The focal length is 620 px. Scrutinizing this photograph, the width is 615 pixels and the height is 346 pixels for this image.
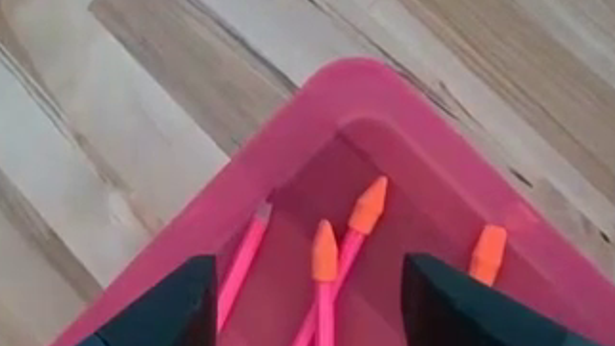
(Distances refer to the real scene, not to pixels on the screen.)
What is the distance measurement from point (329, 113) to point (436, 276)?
0.181 m

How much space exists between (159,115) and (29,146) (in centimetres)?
7.0

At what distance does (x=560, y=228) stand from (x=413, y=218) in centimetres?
5.8

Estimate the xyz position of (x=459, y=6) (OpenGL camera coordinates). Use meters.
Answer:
(0.064, 0.070, -0.267)

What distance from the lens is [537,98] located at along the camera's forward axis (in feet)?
0.857

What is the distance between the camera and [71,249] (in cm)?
29.1

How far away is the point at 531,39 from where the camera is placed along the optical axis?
262 mm

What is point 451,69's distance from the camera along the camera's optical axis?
26.7 cm

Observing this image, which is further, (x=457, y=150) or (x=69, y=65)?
(x=69, y=65)

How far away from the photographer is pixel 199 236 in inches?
11.04

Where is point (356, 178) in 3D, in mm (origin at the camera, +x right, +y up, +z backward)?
(21, -2, -270)

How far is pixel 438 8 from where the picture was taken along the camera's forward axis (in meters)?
0.268

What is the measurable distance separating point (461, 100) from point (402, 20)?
4.3cm

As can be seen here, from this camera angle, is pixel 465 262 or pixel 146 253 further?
pixel 146 253

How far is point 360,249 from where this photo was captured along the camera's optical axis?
26.9cm

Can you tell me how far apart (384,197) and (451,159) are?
0.032m

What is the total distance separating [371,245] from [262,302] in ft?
0.180

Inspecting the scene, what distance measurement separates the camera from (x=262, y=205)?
27.6 centimetres

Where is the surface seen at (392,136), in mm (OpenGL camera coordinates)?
(36, 16, -267)

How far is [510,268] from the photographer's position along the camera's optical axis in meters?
0.261

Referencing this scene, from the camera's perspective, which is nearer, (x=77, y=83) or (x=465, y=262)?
(x=465, y=262)
